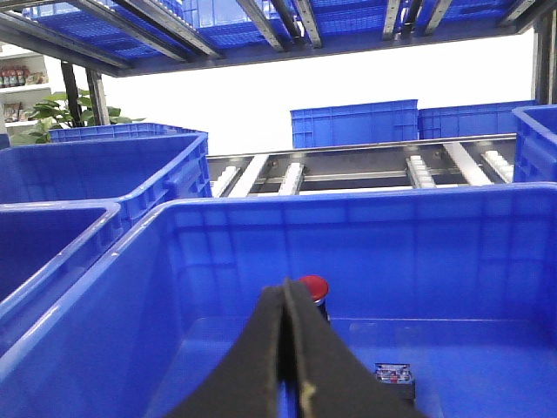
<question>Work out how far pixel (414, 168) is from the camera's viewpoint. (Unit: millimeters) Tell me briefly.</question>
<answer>In this image, the depth of pixel (414, 168) is roughly 868 mm.</answer>
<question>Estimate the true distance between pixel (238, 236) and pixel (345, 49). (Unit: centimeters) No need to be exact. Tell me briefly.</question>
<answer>The actual distance between pixel (238, 236) and pixel (345, 49) is close to 102 cm.</answer>
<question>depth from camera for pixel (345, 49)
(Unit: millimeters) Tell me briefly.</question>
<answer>The distance between the lens and pixel (345, 49) is 1307 mm.</answer>
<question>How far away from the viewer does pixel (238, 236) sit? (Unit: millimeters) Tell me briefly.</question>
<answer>The z-distance from the camera to pixel (238, 236) is 446 mm.</answer>
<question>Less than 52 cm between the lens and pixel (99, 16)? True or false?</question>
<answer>False</answer>
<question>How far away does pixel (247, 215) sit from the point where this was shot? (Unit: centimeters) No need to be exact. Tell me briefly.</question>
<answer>The camera is separated from pixel (247, 215) by 43 cm.</answer>
